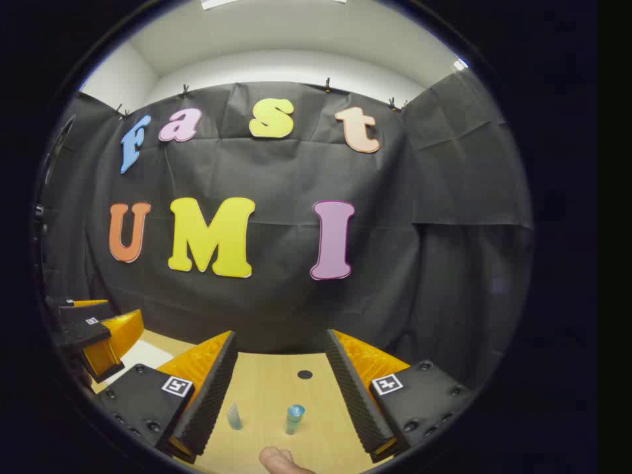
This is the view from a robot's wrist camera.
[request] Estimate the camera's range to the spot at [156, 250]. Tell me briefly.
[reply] The spot at [156, 250] has a depth from the camera of 64.0 cm.
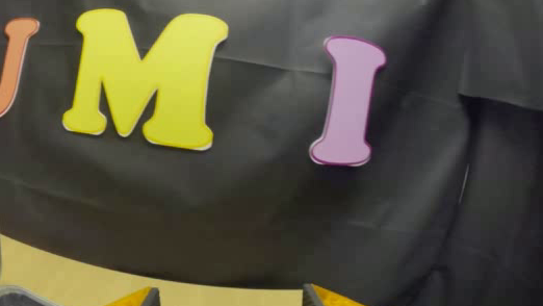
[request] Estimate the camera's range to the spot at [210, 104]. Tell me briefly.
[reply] The spot at [210, 104] has a depth from the camera of 64.2 cm.
